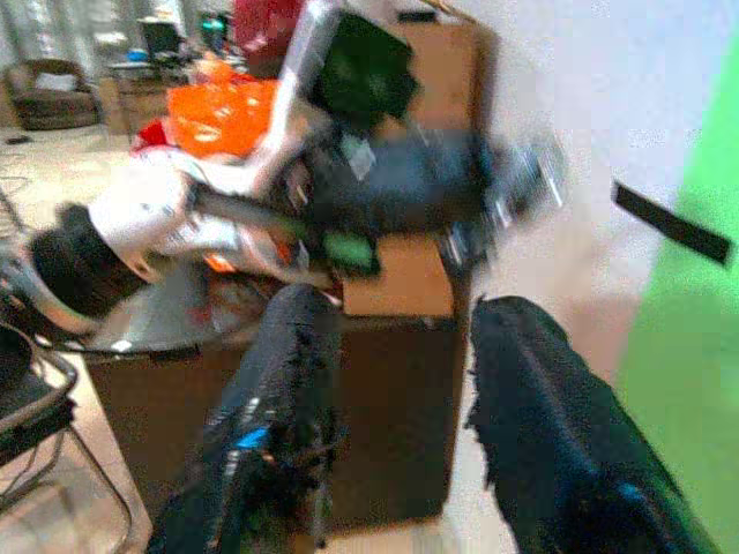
**How far would I have to move to get from point column 25, row 297 to point column 185, row 239 in a straight line? Use centimetres.**
10.1 centimeters

**How far would I have to move to get from point column 433, row 539 to point column 358, row 232 in a straight line? Use centimetres.**
91.8 centimeters

**How far would I have to move to get from point column 628, row 179 to point column 144, row 255 in a straight line? Use centimetres.**
36.4 centimeters

**Please tell me the depth of point column 358, row 232 as seen from the camera. Use centimetres.**
19.5 centimeters

**If I'm looking through this camera, how far away is point column 628, row 179? Use centimetres.**
37.5 centimeters

**What's the camera's distance to point column 25, row 297? Use centimetres.**
27.1 centimeters

**depth of point column 612, row 267
Use centimetres.**
40.3 centimeters

**From the camera's point of view, is point column 433, row 539 more than 170 centimeters away?**
no

